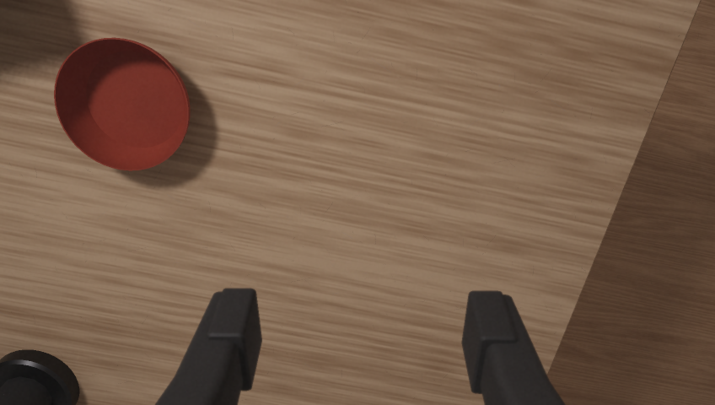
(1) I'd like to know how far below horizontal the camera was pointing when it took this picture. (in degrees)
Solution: 70 deg
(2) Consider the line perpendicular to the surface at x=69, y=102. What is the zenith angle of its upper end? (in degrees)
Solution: 68 deg
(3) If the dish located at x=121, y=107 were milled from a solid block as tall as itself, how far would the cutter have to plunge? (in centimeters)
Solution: 3 centimetres
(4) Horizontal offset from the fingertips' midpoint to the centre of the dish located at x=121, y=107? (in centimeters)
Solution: 19 centimetres
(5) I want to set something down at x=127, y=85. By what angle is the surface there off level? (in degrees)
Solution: 0 deg
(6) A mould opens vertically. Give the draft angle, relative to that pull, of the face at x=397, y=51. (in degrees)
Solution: 90 deg
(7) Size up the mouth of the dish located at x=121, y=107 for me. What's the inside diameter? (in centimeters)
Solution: 11 centimetres
